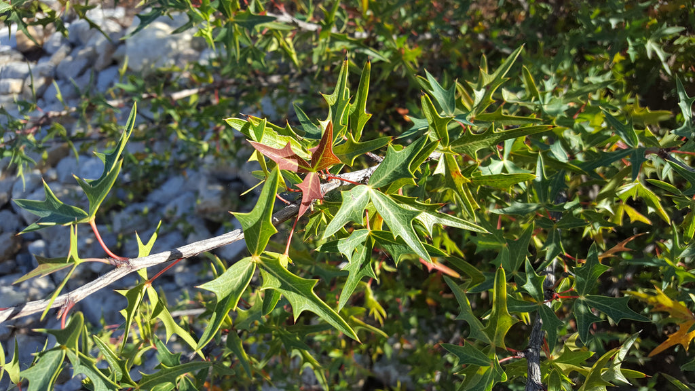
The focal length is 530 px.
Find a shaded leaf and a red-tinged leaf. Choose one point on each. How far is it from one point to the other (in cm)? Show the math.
Shaded leaf: at (299, 293), depth ~ 21.0 cm
Red-tinged leaf: at (284, 157), depth ~ 21.3 cm
Difference across the image ~ 5.4 cm
Depth difference = 21.3 - 21.0 = 0.3 cm
Distance = sqrt(difference across the image**2 + depth difference**2) = sqrt(5.4**2 + 0.3**2) = 5.4 cm
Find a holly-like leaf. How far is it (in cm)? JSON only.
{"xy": [109, 170], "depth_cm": 22.9}
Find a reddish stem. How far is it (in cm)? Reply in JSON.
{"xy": [103, 244], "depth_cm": 22.6}
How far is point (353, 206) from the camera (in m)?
0.218
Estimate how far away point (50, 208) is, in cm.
23.0
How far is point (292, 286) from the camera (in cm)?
21.1
